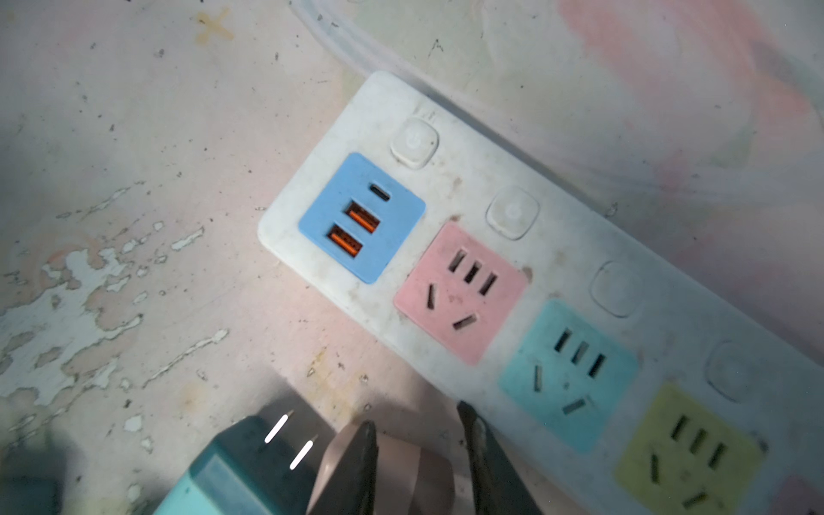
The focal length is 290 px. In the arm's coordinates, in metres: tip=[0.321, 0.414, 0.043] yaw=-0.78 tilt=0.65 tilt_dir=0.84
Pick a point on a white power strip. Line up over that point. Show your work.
White power strip: at (607, 304)
Going straight down, the gripper lands at: (420, 408)
Offset right in the image ≈ 0.064 m
Offset up in the image ≈ 0.039 m
Image right, in the arm's axes = (cos(yaw), sin(yaw)) = (cos(-0.78), sin(-0.78)) = (0.711, -0.703)
Image up, in the arm's axes = (-sin(yaw), cos(yaw)) = (0.703, 0.711)
Move = offset right × image right + offset up × image up = 0.064 × (0.711, -0.703) + 0.039 × (0.703, 0.711) = (0.073, -0.017) m
New position = tip + move = (0.321, 0.414) + (0.073, -0.017) = (0.394, 0.397) m
Length of the move = √(0.073² + (-0.017)²) = 0.075 m
Lined up already (within 0.02 m)? 0.075 ≥ 0.02, so no
